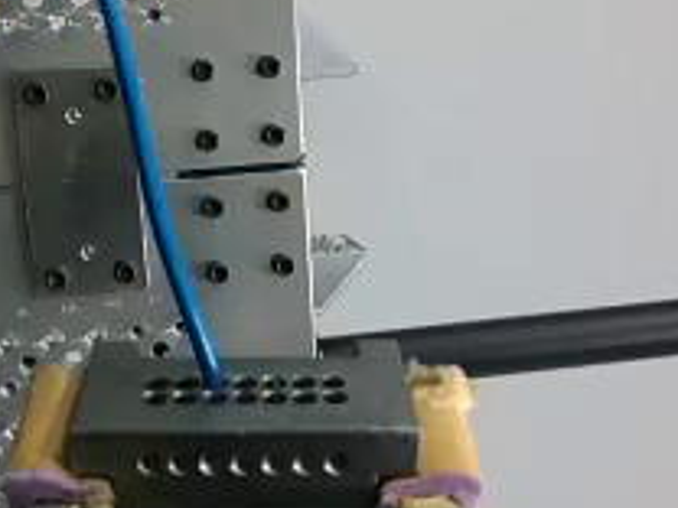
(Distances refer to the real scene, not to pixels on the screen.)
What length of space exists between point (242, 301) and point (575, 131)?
0.619 feet

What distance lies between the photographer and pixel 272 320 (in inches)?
17.74

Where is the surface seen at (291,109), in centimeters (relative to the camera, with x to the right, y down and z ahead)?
(-2.1, -6.5, 43.9)

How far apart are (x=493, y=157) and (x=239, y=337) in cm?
15.6

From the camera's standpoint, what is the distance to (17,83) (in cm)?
40.4

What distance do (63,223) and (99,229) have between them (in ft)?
0.052

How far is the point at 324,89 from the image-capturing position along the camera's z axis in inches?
18.63

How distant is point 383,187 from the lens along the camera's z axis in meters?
0.490

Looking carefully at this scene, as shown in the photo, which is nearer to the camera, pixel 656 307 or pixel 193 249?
pixel 193 249

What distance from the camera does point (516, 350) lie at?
52.0 centimetres

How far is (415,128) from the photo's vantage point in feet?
1.597

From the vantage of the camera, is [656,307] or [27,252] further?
[656,307]

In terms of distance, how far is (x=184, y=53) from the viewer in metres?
0.424

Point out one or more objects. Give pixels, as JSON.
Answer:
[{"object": "black connector", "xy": [242, 421]}, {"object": "blue cable", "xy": [135, 138]}]

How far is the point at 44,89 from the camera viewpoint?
405 millimetres

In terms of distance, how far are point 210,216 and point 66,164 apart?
6.7 cm

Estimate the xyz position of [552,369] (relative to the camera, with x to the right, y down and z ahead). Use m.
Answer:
(0.110, 0.060, 0.524)
